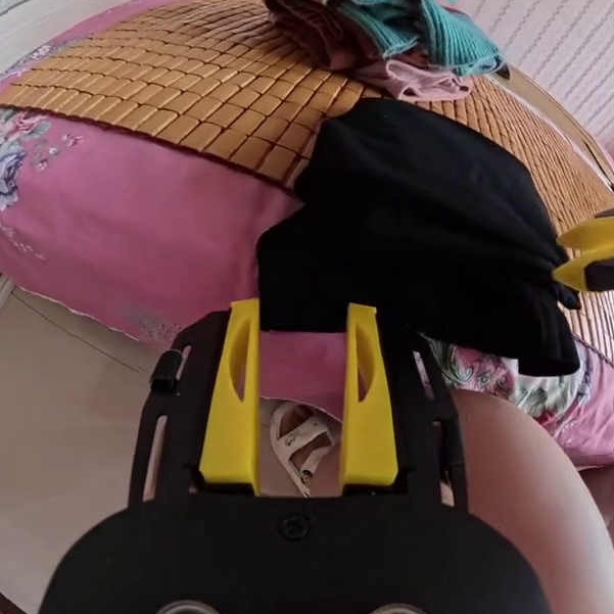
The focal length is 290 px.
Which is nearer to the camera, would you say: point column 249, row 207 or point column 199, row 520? Point column 199, row 520 is nearer.
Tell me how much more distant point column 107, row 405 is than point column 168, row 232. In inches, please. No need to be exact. By about 17 inches.
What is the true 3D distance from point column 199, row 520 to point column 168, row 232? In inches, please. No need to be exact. Close to 9 inches.
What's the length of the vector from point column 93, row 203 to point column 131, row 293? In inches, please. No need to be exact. approx 4 inches
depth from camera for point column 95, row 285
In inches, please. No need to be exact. Maybe 10 inches.
